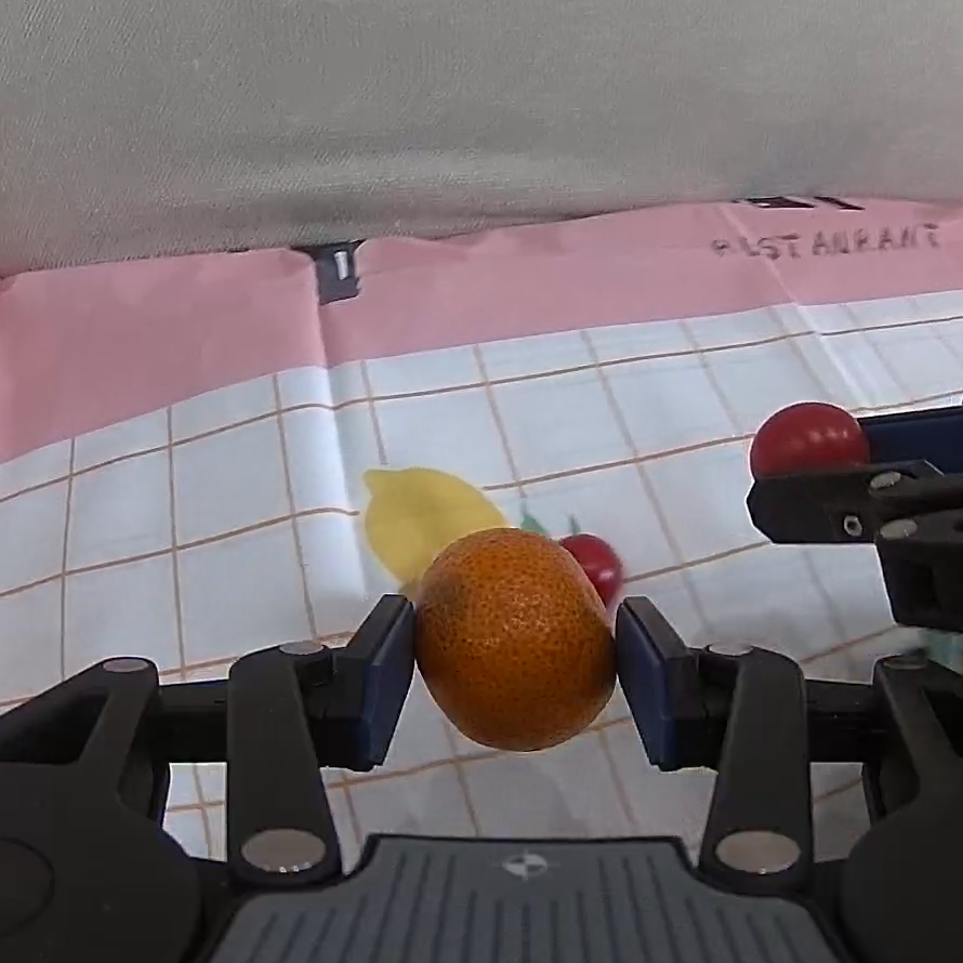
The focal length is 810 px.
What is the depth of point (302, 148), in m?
0.39
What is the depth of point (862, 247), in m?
0.43
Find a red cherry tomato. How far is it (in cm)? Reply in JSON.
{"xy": [804, 436], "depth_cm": 19.9}
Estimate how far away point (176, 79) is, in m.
0.35
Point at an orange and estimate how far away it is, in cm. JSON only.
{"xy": [516, 646], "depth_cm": 13.4}
